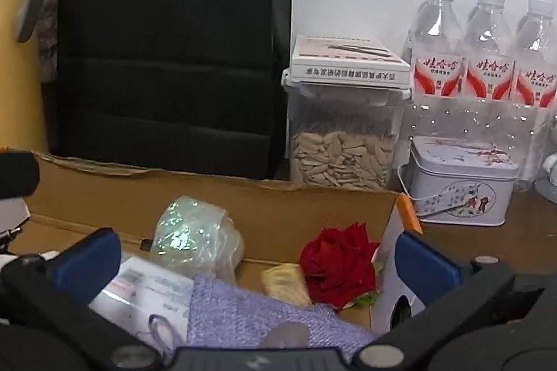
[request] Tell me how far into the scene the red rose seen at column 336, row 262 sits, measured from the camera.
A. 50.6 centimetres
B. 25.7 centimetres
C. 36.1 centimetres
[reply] B
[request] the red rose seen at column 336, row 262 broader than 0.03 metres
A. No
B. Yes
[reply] B
